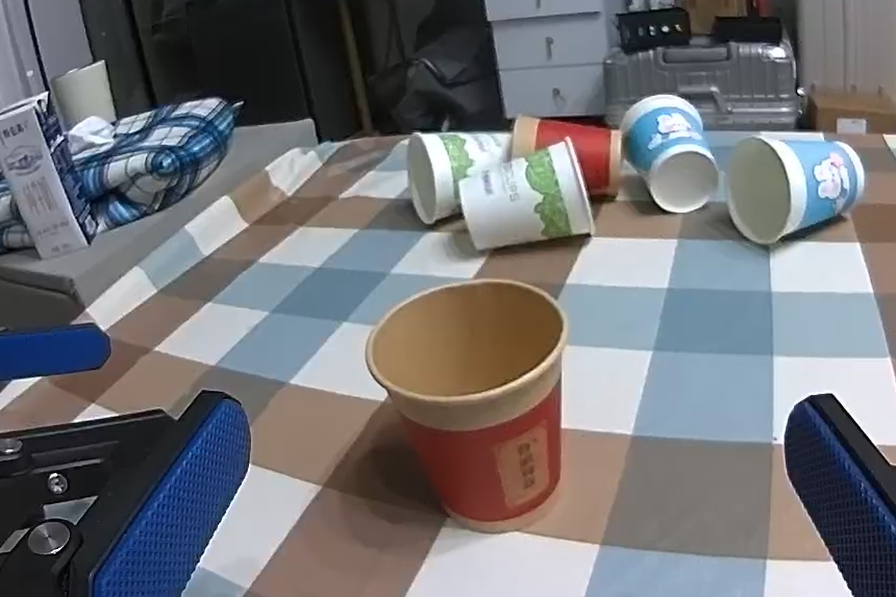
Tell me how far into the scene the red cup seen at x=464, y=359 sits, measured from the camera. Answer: 25.6 centimeters
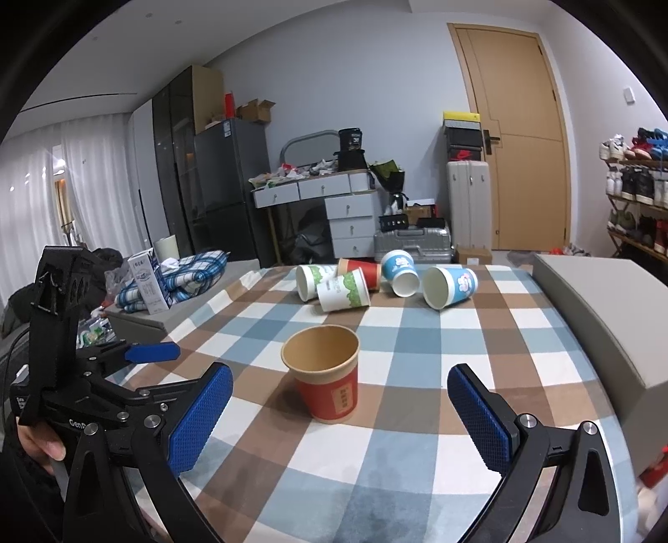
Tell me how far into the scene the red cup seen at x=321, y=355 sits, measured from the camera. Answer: 25.8 centimeters
